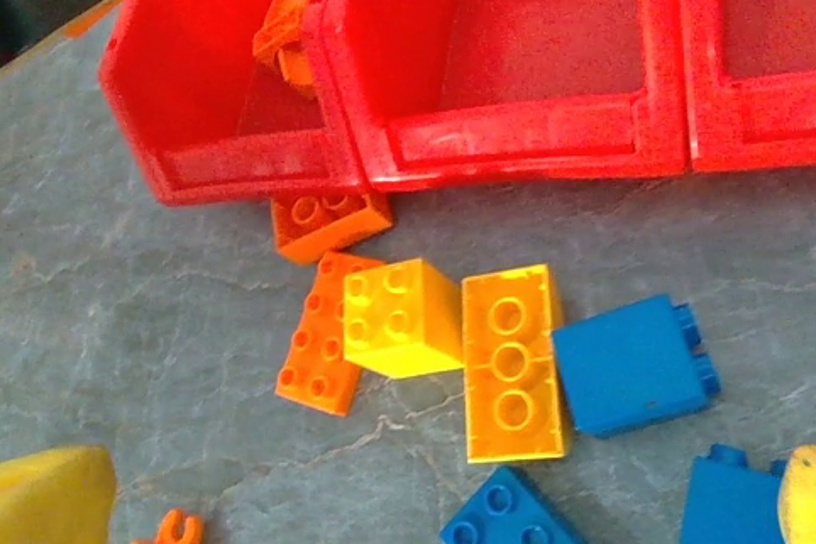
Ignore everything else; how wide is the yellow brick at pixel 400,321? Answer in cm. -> Looks like 4.2cm.
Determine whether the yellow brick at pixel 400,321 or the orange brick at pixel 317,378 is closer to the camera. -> The yellow brick, it seems.
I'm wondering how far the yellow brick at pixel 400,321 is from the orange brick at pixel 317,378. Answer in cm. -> Close to 5.8cm.
